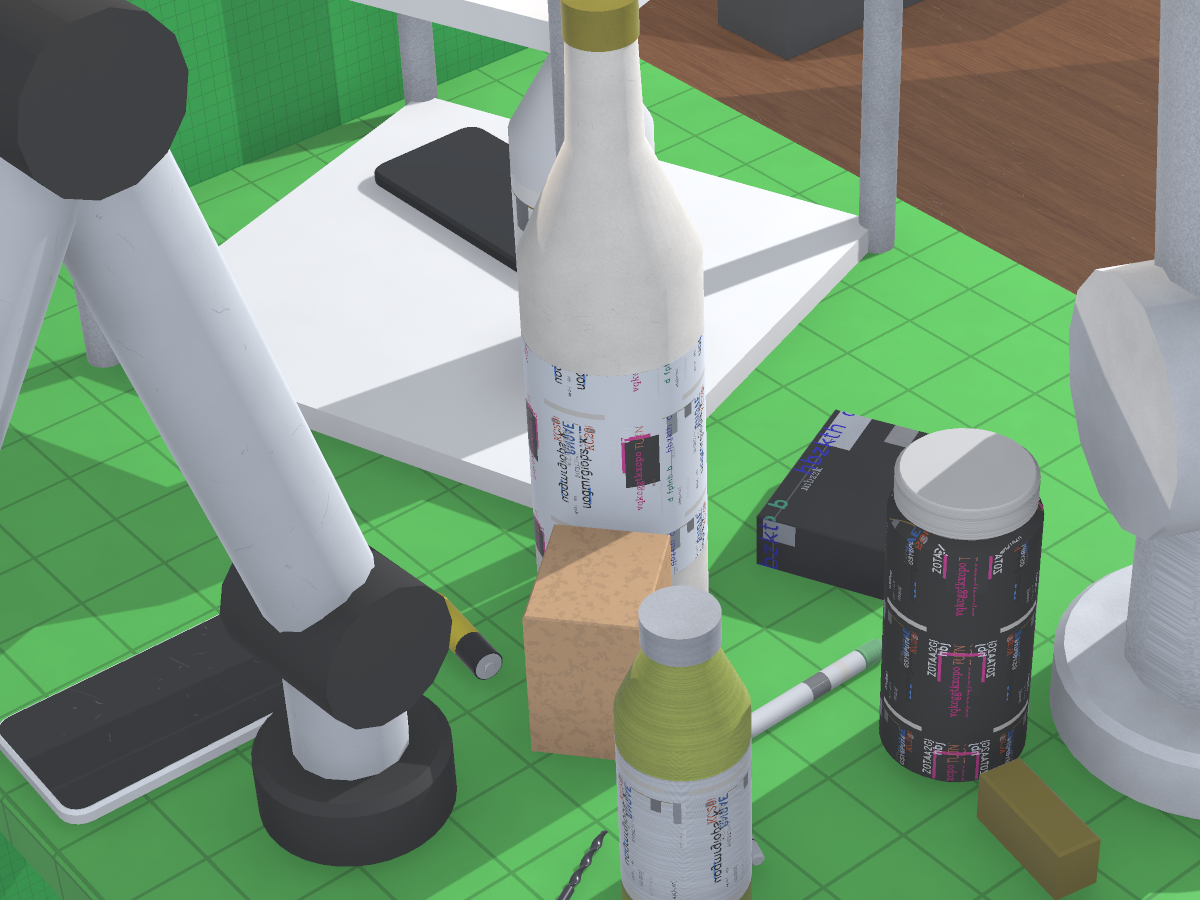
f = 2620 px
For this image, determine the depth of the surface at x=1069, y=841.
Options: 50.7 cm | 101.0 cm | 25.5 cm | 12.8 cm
101.0 cm
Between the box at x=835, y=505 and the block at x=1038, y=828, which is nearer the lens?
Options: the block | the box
the block
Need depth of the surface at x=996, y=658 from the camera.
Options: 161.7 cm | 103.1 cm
103.1 cm
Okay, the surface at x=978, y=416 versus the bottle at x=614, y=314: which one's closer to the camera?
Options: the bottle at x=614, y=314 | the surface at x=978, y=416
the bottle at x=614, y=314
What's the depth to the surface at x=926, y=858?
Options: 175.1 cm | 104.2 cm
104.2 cm
